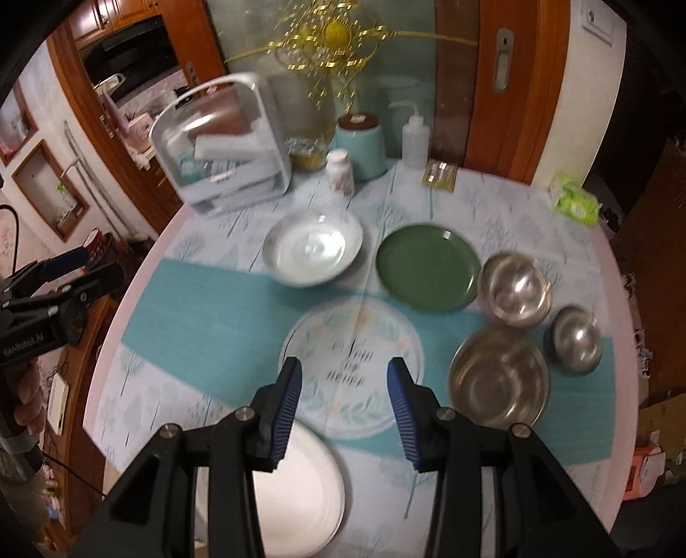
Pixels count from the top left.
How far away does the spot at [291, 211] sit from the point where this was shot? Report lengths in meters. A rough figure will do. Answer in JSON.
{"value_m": 0.52}

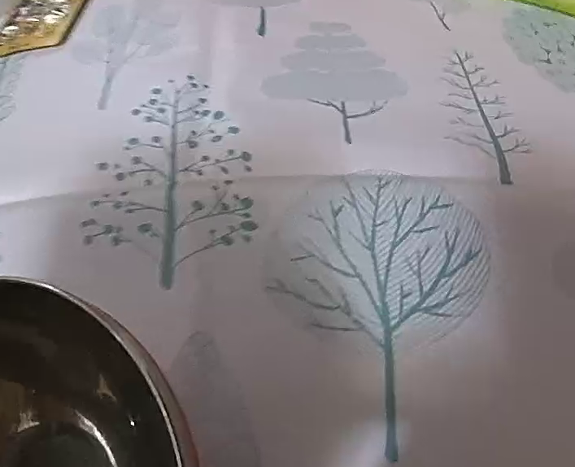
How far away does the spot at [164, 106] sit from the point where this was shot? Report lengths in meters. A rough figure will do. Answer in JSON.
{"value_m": 0.26}

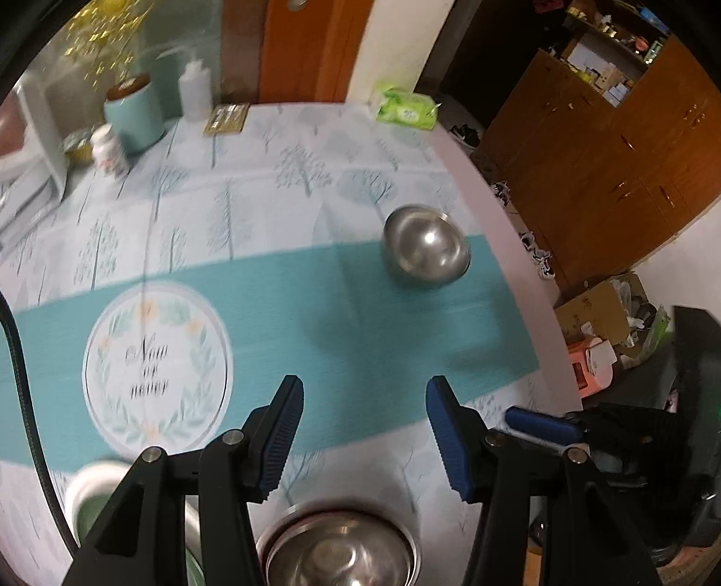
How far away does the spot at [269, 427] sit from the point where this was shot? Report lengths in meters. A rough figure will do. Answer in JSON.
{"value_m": 0.09}

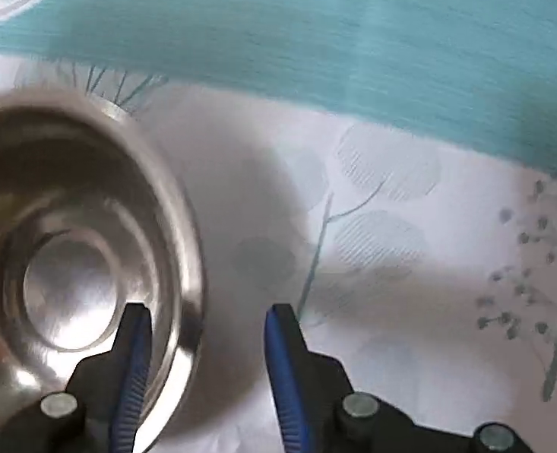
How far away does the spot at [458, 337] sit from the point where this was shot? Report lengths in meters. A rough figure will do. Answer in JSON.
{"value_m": 0.17}

